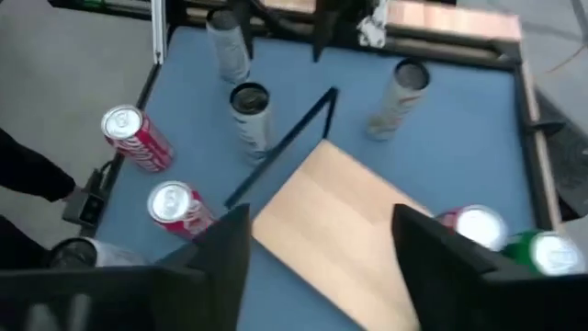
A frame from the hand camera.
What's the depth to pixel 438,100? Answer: 59.8 cm
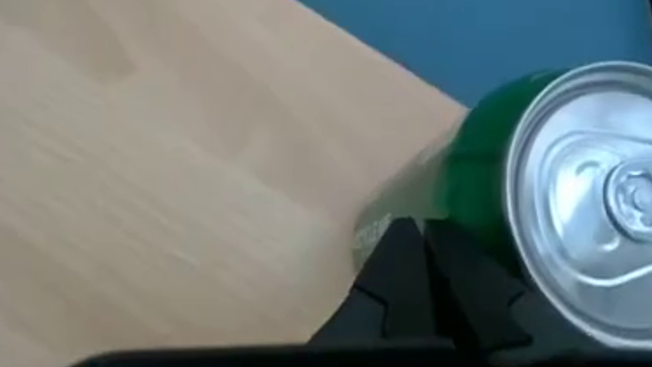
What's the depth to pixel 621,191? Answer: 9.2 cm
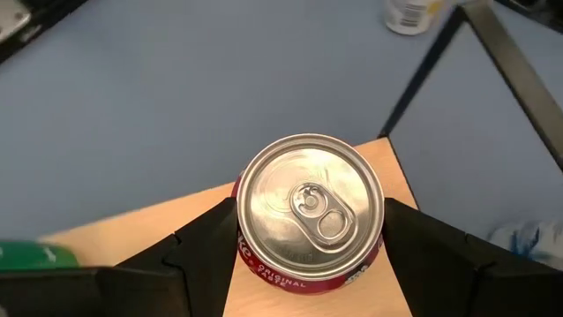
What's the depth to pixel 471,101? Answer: 29.1 cm
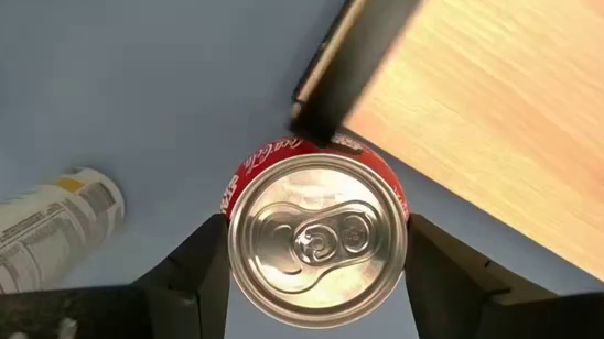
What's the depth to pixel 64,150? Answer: 24.4 cm
